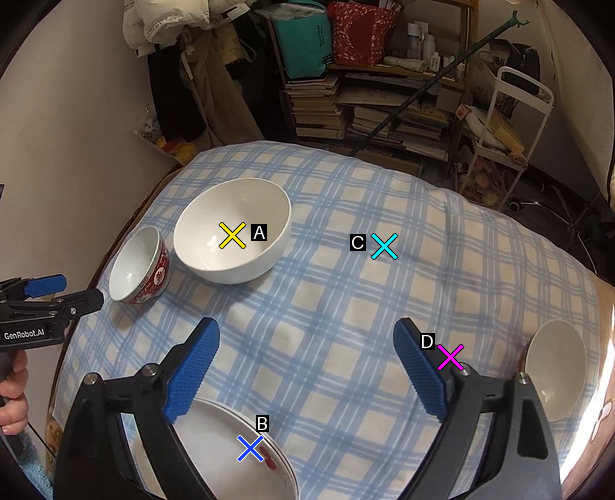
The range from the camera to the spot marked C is 0.252 meters.
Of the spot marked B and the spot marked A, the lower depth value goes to the spot marked B.
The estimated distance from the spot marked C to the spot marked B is 0.249 meters.
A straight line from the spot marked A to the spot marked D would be 0.285 meters long.
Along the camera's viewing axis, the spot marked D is 0.182 meters out.
